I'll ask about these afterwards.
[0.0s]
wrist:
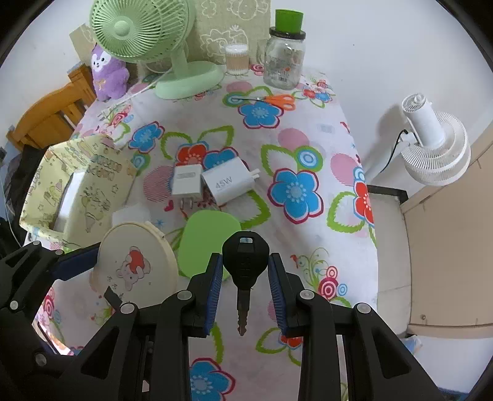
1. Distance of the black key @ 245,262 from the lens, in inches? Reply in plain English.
Around 4.6 inches.
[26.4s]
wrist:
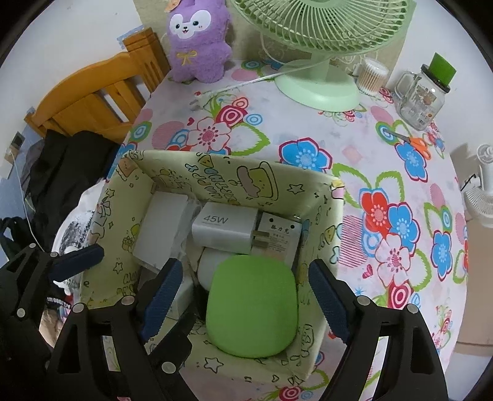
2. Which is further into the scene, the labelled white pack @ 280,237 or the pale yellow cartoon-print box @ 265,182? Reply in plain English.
The labelled white pack lies farther out.
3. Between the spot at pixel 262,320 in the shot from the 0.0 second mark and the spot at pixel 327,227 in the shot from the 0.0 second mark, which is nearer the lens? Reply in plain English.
The spot at pixel 262,320 in the shot from the 0.0 second mark is nearer.
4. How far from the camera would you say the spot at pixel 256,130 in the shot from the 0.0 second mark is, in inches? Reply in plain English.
Roughly 11.9 inches.
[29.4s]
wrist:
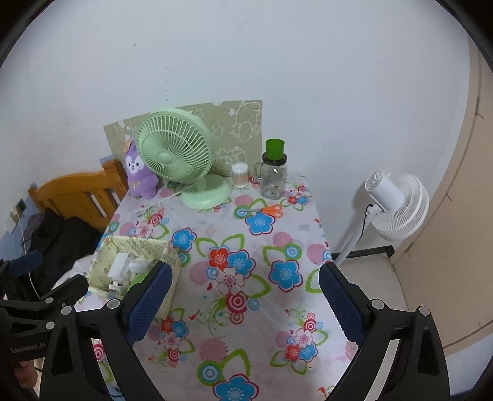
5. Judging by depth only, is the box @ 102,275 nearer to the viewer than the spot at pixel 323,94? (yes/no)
Yes
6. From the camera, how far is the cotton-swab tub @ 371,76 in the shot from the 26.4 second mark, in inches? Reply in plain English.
The cotton-swab tub @ 371,76 in the shot from the 26.4 second mark sits about 9.6 inches away.
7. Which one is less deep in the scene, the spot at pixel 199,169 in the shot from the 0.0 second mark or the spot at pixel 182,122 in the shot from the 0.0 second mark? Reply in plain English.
Going with the spot at pixel 199,169 in the shot from the 0.0 second mark.
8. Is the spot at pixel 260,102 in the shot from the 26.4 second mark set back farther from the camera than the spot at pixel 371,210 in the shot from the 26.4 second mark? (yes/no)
Yes
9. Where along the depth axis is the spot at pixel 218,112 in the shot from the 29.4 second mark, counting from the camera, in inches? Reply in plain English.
Around 21.4 inches.
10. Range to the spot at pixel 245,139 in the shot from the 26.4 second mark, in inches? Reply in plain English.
It's roughly 10.2 inches from the lens.
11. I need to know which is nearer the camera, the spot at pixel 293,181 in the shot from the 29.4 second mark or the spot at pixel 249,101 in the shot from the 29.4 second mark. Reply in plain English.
Should be the spot at pixel 249,101 in the shot from the 29.4 second mark.
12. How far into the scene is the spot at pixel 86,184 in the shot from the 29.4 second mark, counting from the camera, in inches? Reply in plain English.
It's 25.6 inches away.
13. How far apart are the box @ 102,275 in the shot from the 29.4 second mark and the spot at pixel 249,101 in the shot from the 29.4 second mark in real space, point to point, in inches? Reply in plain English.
Roughly 25.2 inches in a straight line.
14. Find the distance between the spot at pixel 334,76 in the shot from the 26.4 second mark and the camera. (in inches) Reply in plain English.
Roughly 10.8 inches.
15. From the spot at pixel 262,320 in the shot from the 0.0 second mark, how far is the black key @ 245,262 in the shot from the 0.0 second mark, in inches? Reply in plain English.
roughly 5.0 inches
